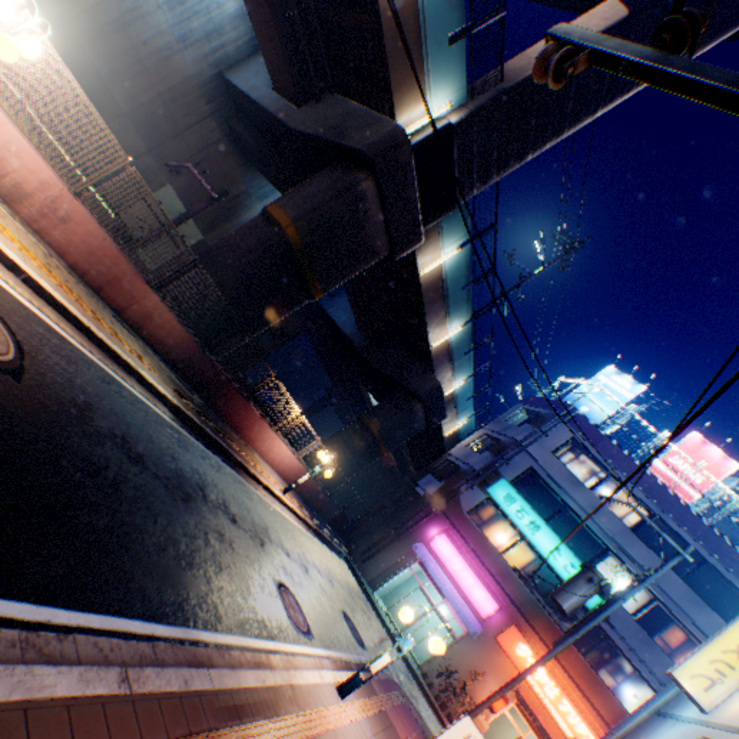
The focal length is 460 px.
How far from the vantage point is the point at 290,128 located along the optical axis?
15.1m

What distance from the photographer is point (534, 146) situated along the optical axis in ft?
55.8

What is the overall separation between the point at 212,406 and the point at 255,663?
8.91 m

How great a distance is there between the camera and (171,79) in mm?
17650

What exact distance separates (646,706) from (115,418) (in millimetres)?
14374

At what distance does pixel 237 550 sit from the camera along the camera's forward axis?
8.59 meters

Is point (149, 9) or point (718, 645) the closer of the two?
point (718, 645)

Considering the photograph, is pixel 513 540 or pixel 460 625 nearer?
pixel 460 625

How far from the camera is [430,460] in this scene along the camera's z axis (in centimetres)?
4046

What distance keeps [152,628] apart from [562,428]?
2648 cm

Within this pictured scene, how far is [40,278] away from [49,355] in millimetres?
1800

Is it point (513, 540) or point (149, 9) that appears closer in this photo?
point (149, 9)

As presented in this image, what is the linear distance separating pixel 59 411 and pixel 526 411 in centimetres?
2878

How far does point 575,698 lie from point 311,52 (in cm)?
2791

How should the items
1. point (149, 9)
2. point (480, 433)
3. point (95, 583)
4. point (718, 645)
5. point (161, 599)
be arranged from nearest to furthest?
point (95, 583) < point (161, 599) < point (718, 645) < point (149, 9) < point (480, 433)

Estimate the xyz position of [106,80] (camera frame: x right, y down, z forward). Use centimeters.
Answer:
(-950, -1031, 1655)

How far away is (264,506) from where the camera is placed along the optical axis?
13.4 metres

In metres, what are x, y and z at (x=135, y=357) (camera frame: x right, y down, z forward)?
(-5.06, -0.24, 9.60)

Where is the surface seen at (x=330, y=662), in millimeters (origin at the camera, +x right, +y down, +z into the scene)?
(-883, 6448, 9651)

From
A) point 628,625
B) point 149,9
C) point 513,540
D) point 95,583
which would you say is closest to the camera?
point 95,583

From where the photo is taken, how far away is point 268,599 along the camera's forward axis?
8.52m

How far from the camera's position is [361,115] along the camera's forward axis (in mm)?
14600

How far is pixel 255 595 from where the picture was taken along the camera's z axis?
26.3ft
